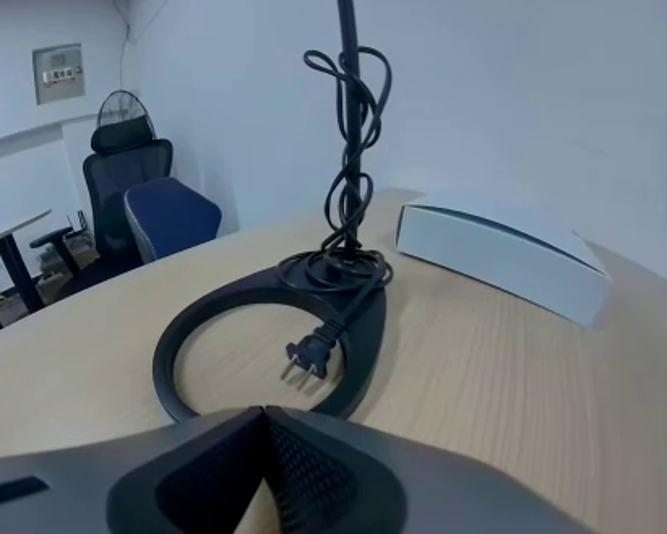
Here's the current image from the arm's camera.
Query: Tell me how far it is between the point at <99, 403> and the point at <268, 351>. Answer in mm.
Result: 123 mm.
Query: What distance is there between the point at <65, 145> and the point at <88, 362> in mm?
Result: 2663 mm.
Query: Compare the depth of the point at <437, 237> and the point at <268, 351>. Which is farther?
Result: The point at <437, 237>.
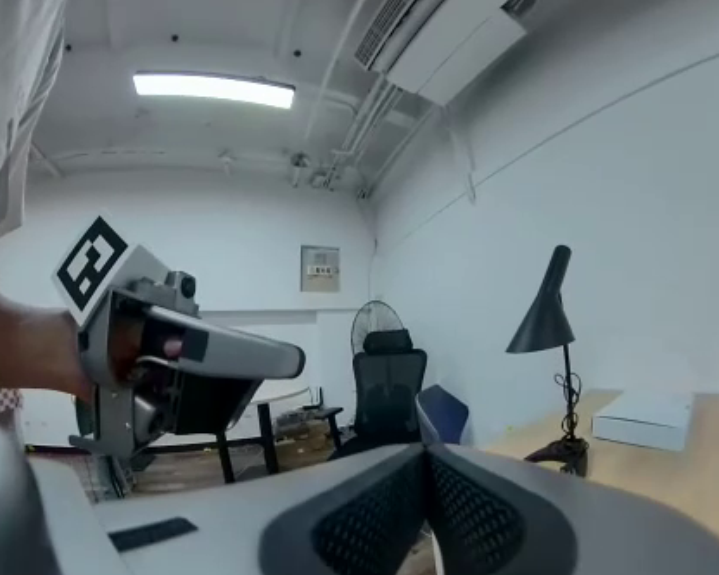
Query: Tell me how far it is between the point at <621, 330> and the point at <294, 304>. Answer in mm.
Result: 2860 mm.
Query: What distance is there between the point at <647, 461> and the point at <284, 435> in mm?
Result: 2697 mm.
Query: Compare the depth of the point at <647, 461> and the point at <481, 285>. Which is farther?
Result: The point at <481, 285>.
